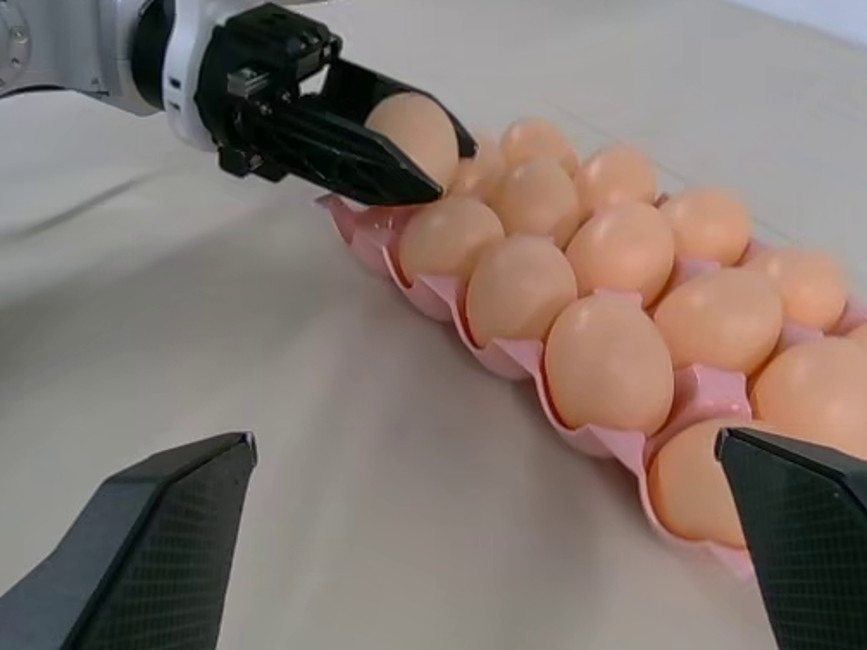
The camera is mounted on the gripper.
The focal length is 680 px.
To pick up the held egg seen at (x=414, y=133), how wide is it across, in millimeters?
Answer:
37
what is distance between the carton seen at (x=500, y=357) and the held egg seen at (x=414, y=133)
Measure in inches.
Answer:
3.8
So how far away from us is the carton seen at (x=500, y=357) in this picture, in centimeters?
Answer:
24.1
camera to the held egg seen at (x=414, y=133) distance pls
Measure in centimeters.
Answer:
26.1
